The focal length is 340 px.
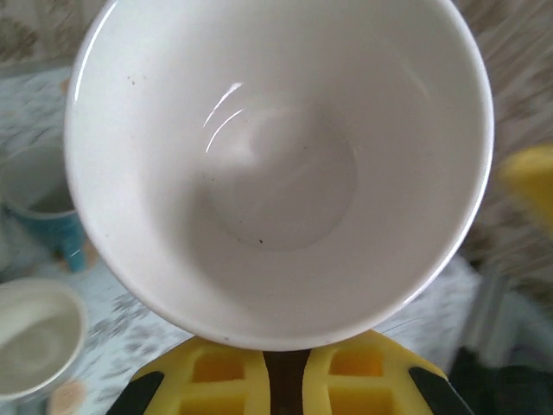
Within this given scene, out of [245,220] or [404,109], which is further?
[245,220]

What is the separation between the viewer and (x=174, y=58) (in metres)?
0.083

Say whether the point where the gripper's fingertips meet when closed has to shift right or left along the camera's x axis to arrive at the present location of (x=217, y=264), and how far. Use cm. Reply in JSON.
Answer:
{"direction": "left", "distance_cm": 1.9}

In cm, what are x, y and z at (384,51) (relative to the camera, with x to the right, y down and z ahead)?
(2.5, -3.7, 8.0)

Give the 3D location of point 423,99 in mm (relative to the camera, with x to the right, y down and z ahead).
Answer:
(33, -25, 76)

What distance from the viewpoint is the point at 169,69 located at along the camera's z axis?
0.084 meters

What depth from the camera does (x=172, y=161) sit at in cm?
9.7

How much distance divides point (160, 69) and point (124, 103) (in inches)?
0.50

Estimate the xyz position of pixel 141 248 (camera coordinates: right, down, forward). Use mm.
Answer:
(-30, 9, 74)

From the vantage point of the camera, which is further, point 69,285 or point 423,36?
point 69,285

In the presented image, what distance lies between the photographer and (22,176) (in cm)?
30.0

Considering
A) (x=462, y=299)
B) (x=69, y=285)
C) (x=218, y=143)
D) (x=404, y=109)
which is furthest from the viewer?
(x=462, y=299)

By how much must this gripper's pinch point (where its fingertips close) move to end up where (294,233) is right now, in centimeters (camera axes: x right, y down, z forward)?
(0.3, -2.5, 2.6)

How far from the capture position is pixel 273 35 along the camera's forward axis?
0.089 metres

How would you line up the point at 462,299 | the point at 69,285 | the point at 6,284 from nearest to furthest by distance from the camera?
the point at 6,284 < the point at 69,285 < the point at 462,299

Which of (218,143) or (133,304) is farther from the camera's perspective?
(133,304)

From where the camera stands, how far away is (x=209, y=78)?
9.6cm

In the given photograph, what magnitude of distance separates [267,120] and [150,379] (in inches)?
3.28

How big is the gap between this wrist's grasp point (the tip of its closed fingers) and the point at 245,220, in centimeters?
4.1

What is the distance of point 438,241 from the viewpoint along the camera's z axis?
66mm

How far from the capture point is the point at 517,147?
1.707ft

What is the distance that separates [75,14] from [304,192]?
22.24 inches

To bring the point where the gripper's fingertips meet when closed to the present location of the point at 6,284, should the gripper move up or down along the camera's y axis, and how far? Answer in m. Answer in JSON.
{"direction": "down", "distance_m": 0.022}

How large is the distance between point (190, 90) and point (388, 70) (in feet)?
0.174

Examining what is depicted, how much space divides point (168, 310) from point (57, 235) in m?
0.297

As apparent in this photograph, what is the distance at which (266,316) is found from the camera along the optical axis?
2.84 inches

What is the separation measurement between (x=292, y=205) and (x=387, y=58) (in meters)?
0.057
